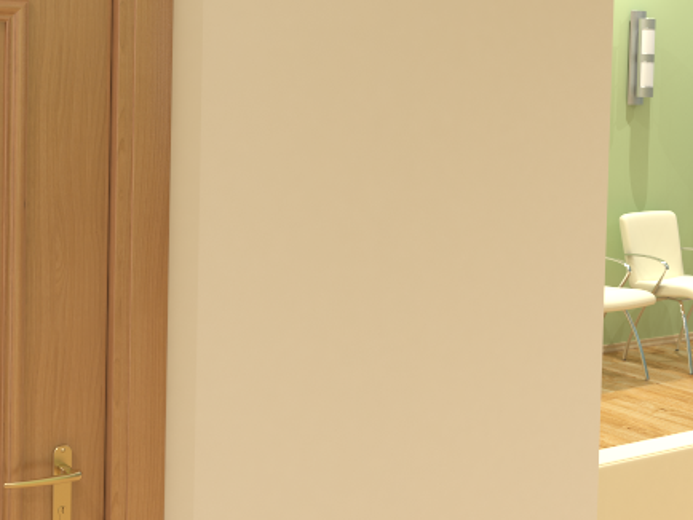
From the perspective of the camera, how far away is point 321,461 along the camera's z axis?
2.74 m

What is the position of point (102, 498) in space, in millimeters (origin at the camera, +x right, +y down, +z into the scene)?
(-406, 400, 2528)

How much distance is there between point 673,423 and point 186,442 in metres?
4.87

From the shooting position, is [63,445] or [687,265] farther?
[687,265]

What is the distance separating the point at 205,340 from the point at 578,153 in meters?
0.92

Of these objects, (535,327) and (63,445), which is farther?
(535,327)

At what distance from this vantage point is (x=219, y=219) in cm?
256

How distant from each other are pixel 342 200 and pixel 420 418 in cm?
48

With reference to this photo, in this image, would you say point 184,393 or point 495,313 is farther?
point 495,313

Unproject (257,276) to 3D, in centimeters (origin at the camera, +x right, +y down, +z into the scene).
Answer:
(-16, 3, 262)

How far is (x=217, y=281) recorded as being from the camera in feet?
8.45

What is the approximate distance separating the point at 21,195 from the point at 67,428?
403 mm

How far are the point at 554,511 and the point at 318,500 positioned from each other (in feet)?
1.99

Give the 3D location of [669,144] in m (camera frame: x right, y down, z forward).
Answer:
(2.04, -0.72, 8.80)

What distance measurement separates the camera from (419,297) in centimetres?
282

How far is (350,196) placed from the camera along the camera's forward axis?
2.70m

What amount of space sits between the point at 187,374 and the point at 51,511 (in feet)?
1.02

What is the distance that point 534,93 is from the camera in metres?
2.91

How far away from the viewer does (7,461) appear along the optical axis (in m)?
2.43

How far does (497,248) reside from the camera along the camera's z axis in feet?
9.54

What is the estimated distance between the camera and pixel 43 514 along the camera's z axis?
2.48 meters

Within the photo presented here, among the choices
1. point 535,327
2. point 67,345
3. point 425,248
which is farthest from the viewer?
point 535,327

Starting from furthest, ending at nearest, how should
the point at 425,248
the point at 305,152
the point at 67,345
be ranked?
the point at 425,248 > the point at 305,152 > the point at 67,345
